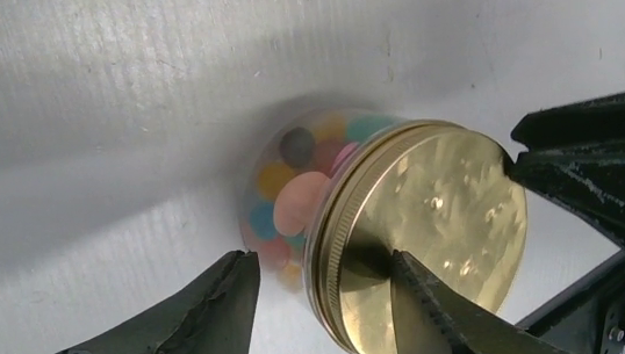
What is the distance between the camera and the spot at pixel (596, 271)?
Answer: 38.9 centimetres.
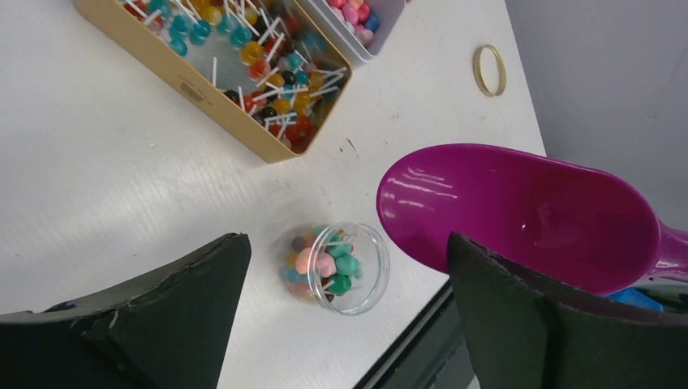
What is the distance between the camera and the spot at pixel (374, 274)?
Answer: 41.2 centimetres.
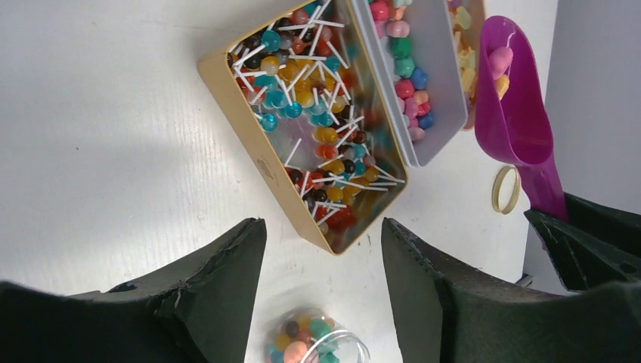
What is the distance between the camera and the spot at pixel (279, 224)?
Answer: 30.1 centimetres.
